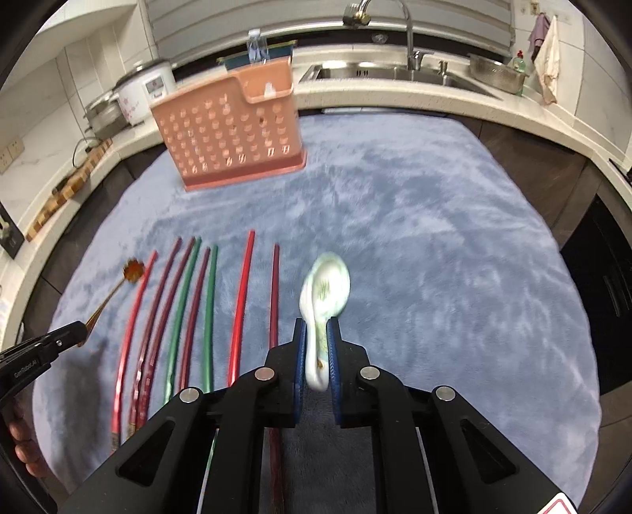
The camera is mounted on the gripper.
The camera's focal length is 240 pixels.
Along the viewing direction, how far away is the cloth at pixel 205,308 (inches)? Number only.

7.5

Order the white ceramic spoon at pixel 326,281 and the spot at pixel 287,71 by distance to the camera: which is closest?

white ceramic spoon at pixel 326,281

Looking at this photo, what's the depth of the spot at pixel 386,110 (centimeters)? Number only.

42.9

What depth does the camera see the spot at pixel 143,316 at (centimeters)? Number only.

19.0

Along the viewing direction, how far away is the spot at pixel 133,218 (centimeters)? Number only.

30.4

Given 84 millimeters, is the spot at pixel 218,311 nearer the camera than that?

no

